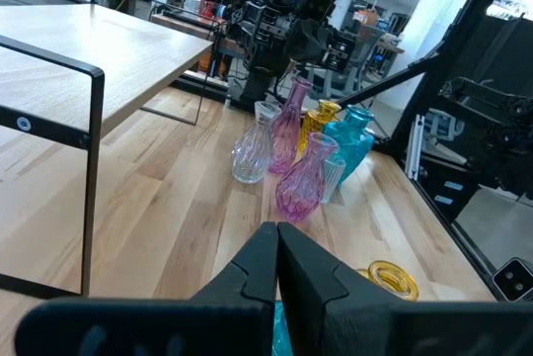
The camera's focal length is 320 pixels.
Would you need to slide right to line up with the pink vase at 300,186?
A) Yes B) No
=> A
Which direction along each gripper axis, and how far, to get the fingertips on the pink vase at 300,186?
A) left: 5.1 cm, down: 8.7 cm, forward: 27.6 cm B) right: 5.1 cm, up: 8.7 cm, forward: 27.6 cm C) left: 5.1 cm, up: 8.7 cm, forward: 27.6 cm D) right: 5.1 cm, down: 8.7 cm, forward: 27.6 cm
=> D
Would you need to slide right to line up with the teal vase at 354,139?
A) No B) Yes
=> B
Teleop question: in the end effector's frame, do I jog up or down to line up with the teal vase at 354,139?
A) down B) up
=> A
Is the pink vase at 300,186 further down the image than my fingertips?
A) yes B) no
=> B
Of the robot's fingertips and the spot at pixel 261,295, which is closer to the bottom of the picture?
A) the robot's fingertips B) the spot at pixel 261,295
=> B
